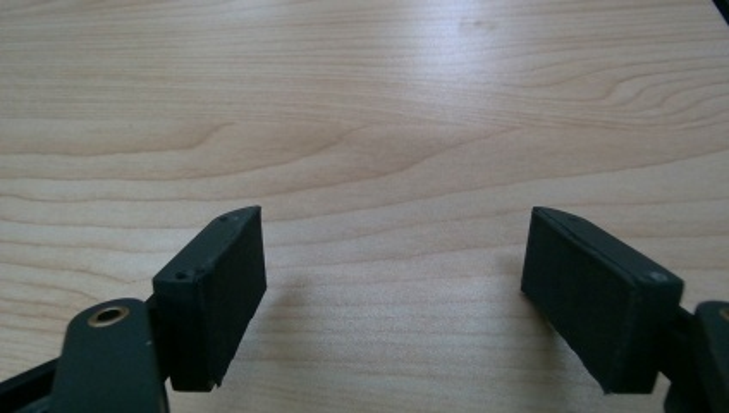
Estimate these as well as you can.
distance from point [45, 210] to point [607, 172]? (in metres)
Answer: Straight line: 0.198 m.
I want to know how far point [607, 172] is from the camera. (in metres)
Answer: Around 0.123 m.
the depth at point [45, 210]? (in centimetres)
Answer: It's roughly 13.5 cm from the lens.
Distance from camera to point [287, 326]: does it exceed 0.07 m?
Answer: yes
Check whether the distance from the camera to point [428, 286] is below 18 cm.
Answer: yes
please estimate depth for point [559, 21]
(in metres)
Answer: It's about 0.165 m away.
